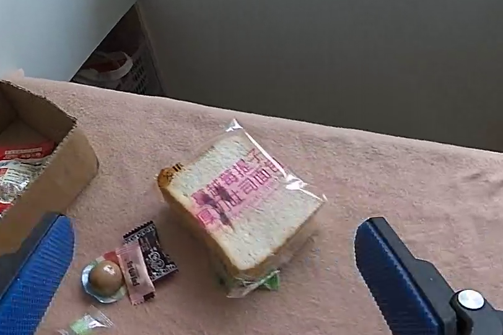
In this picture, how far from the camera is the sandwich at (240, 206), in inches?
It's roughly 10 in from the lens.

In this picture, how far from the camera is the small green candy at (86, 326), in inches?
It's roughly 10 in from the lens.

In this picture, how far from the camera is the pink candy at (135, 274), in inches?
It's roughly 11 in from the lens.

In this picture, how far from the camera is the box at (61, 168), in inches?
It's roughly 12 in from the lens.

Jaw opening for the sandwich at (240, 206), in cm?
Probably around 8 cm.

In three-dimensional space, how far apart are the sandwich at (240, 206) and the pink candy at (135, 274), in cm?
About 10 cm apart.

